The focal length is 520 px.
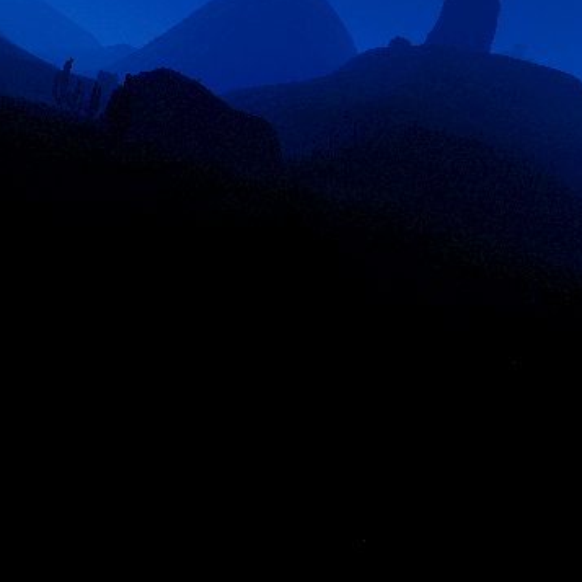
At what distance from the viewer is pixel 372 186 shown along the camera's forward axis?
30417 mm

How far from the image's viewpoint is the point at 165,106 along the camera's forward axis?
30.8 m

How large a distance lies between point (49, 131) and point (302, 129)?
1474 inches

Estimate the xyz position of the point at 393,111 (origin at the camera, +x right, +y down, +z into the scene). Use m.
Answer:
(9.52, -16.64, 46.95)

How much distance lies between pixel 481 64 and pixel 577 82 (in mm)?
13410

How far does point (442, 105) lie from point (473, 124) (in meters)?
5.21

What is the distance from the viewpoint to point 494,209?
30446 mm

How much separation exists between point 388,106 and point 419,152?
1650cm

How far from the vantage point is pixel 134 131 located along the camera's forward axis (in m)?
30.7

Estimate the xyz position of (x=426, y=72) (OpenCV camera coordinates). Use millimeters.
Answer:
(18040, -29098, 66817)

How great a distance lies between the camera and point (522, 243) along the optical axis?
2977 cm

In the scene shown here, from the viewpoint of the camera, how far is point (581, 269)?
2585 cm

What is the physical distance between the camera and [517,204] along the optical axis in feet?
109

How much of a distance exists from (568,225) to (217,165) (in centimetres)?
2284

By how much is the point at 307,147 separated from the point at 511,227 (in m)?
24.9

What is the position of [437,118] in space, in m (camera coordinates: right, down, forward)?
(14.56, -17.15, 50.30)

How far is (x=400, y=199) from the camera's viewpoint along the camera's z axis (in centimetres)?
2886

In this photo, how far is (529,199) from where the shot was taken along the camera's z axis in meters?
34.3
